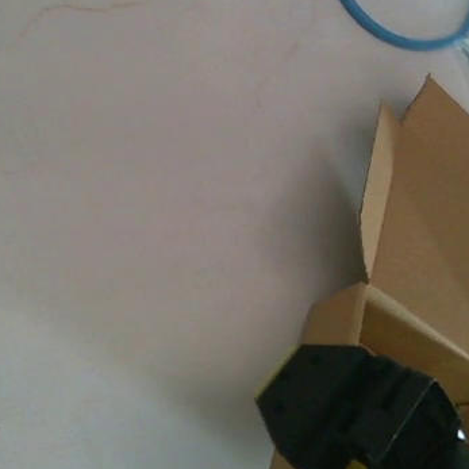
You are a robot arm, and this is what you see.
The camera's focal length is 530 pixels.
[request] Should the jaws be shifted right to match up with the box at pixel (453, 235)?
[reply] yes
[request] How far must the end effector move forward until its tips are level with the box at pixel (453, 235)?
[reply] 27.4 cm from the fingertips.
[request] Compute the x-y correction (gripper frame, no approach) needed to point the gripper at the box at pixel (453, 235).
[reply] Move 17.1 cm to the right and 13.9 cm down.
